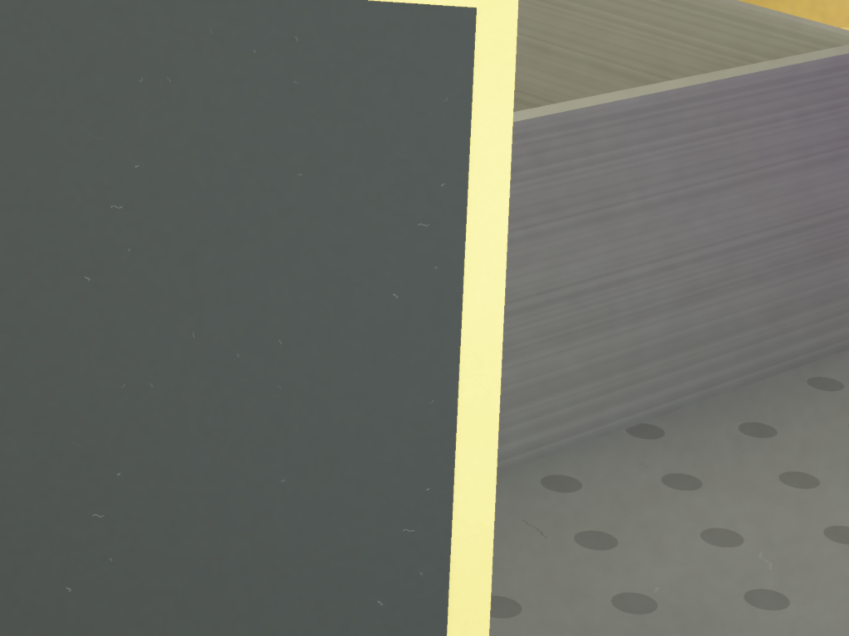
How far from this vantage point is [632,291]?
774 millimetres

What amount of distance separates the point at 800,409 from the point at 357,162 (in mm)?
366

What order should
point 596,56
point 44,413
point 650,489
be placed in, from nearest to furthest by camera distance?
point 44,413, point 650,489, point 596,56

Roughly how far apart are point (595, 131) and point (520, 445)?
0.10m

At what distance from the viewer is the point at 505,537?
0.71 metres

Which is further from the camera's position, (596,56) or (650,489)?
(596,56)

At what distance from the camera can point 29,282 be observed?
0.49m

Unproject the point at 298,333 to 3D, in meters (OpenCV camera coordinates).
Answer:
(-0.027, 0.003, 0.493)

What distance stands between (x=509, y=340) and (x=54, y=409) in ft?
0.88

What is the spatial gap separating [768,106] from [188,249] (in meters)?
0.35

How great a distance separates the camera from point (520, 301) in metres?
0.73

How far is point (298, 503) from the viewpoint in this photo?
491mm

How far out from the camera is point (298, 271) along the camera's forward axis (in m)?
0.49

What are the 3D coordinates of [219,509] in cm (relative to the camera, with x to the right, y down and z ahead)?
(-4.3, 4.0, 48.9)

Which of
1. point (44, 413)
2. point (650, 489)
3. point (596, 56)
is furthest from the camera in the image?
point (596, 56)

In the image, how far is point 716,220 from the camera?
797 millimetres

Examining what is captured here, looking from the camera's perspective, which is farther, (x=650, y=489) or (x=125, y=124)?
(x=650, y=489)

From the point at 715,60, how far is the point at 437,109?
414mm

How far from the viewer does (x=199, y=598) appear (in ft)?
1.60

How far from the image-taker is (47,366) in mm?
488

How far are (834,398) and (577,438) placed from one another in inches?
4.50

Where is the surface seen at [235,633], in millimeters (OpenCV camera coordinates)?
(-40, 66, 488)
